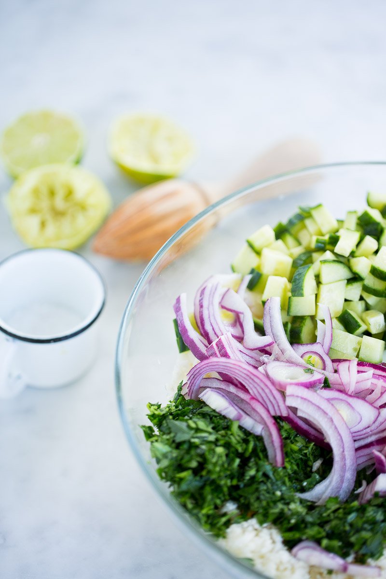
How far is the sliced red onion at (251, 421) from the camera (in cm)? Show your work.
Edges: (201, 380), (283, 455)
Physical size ≈ 4.7 cm
Size in the image = √((283 - 201)² + (455 - 380)²) = 111 px
Focal length ≈ 890 px
Depth = focal length · physical size / size in the image = 890 · 4.7 / 111 = 37.7 cm
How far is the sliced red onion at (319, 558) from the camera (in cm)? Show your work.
Edges: (295, 545), (346, 571)
Physical size ≈ 2.2 cm
Size in the image = √((346 - 295)² + (571 - 545)²) = 57 px
Depth = focal length · physical size / size in the image = 890 · 2.2 / 57 = 34.4 cm
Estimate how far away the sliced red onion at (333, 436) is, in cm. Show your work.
Edges: (300, 386), (320, 504)
Physical size ≈ 4.9 cm
Size in the image = √((320 - 300)² + (504 - 386)²) = 120 px
Depth = focal length · physical size / size in the image = 890 · 4.9 / 120 = 36.3 cm
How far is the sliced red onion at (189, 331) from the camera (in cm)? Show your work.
Edges: (176, 299), (204, 359)
Physical size ≈ 3.0 cm
Size in the image = √((204 - 176)² + (359 - 299)²) = 66 px
Depth = focal length · physical size / size in the image = 890 · 3.0 / 66 = 40.5 cm
